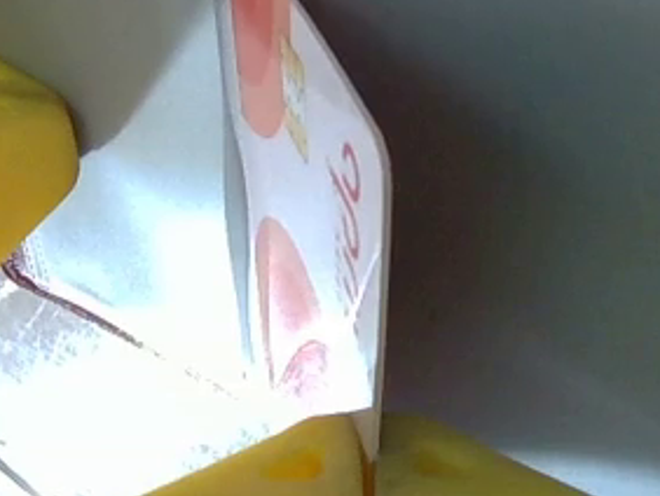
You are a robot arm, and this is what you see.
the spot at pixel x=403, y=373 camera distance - 12.4 cm
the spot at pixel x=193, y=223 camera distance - 13.9 cm
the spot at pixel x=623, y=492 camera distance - 10.8 cm
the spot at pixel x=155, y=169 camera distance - 13.8 cm
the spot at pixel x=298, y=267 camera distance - 11.2 cm
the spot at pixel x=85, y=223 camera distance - 16.3 cm
